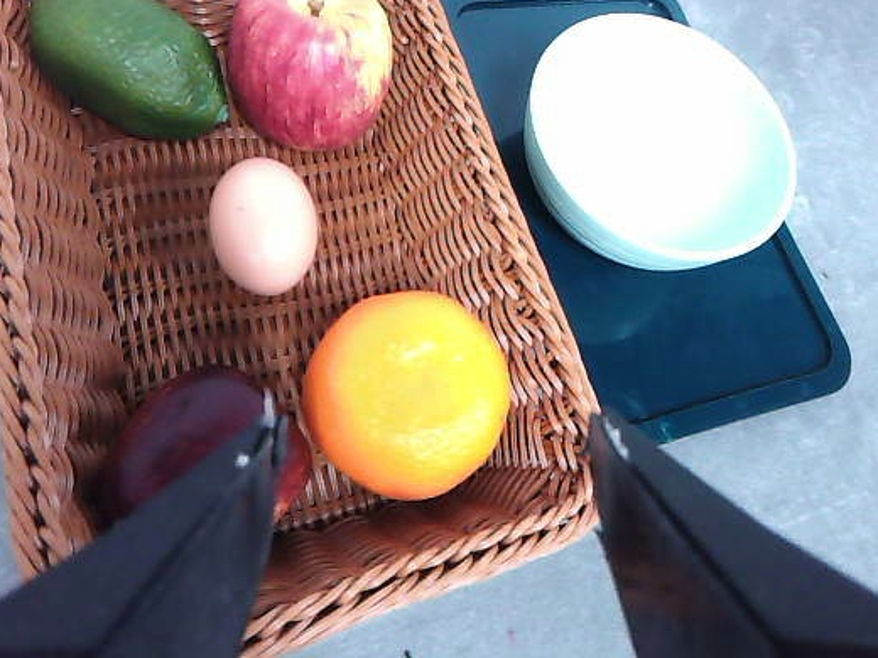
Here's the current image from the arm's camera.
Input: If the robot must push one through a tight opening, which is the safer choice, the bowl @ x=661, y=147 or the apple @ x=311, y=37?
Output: the apple
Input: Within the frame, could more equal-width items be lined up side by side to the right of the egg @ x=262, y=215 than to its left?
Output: yes
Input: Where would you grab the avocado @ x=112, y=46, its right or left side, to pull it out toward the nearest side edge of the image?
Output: left
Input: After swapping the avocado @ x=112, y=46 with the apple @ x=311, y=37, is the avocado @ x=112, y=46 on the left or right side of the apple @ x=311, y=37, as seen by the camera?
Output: right
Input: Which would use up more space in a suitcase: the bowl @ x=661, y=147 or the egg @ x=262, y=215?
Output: the bowl
